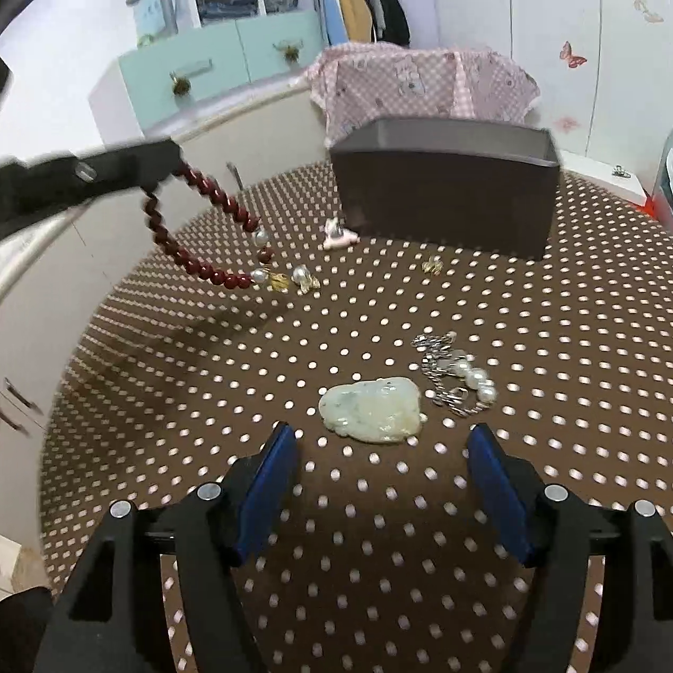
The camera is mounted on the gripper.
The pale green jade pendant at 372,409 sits 13.5 cm from the camera.
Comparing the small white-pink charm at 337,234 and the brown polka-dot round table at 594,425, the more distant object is the small white-pink charm.
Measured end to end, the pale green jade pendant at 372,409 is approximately 4.3 cm.
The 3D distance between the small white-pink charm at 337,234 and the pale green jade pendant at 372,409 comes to 14.1 cm.
